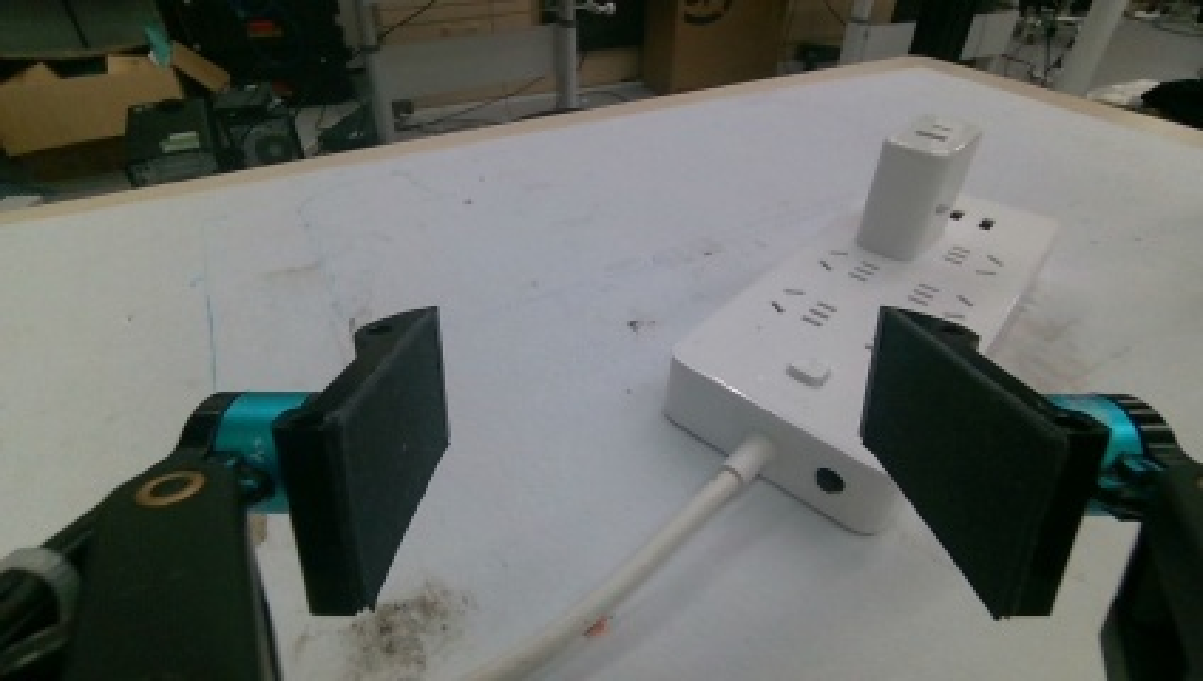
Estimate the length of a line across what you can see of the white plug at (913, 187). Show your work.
Physical size ≈ 6.3 cm
Edge pixels: (887, 257), (941, 116)
Apparent size = √((941 - 887)² + (257 - 116)²) = 151 px
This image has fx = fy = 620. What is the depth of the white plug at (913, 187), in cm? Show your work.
Distance from the camera = focal length · physical size / apparent size = 620 · 6.3 / 151 = 25.9 cm
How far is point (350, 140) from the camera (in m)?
2.107
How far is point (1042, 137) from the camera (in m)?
0.474
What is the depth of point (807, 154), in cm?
43.6
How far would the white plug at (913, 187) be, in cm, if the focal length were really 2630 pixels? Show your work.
Distance from the camera = focal length · physical size / apparent size = 2630 · 6.3 / 151 = 109.7 cm
